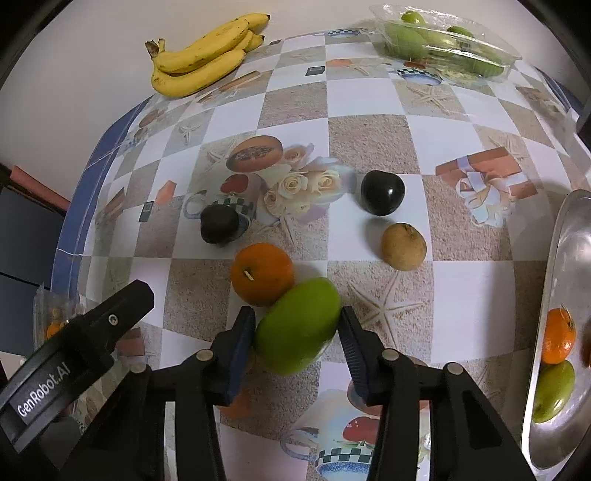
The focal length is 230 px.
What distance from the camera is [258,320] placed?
0.140 meters

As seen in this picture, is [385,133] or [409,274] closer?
[409,274]

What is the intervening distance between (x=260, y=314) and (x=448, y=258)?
0.124m

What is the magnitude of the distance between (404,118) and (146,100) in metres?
0.531

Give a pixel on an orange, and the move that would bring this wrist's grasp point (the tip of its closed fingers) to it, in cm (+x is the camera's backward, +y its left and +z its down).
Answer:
(263, 273), offset (1.1, 1.8, -2.7)

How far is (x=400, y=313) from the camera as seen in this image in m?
0.118

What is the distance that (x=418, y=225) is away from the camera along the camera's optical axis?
126 mm

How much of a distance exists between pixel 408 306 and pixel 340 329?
0.143 feet

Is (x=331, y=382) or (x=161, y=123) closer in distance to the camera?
(x=331, y=382)

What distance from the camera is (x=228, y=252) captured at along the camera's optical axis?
0.161 metres

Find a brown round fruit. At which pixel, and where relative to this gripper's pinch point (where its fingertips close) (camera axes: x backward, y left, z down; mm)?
(403, 246), offset (23, -55, -41)

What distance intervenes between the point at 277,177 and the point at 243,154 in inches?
1.84

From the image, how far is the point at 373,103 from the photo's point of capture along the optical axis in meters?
0.158

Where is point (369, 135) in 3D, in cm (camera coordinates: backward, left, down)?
(-15.2, -5.8, -9.2)

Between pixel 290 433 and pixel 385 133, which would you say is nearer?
pixel 290 433

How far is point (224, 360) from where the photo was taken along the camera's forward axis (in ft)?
0.253

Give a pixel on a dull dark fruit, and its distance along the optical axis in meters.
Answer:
(219, 225), 0.145 meters

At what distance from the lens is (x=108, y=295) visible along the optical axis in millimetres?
198

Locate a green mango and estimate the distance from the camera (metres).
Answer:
(299, 325), 0.101 metres

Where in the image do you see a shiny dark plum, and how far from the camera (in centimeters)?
(382, 192), 11.9 centimeters

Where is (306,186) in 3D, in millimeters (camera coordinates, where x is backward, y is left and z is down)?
(-155, -8, -48)

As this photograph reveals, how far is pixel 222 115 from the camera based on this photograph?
210mm

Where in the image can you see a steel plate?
(569, 266)
